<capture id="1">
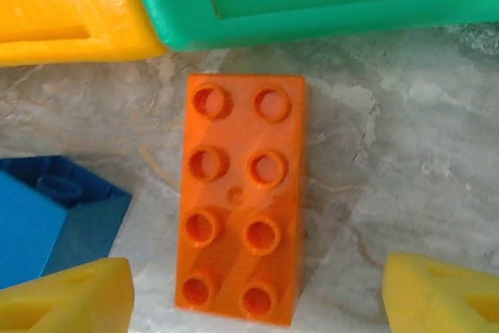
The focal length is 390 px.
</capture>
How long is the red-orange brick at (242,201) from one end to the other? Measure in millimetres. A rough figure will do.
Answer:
62
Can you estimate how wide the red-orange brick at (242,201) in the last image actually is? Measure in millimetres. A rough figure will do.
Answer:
32
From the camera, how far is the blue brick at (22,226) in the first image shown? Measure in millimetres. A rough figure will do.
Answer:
101
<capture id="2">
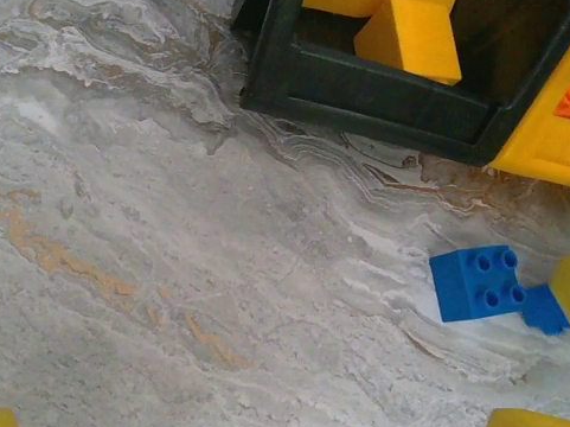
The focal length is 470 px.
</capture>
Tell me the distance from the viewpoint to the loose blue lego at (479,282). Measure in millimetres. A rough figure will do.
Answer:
206
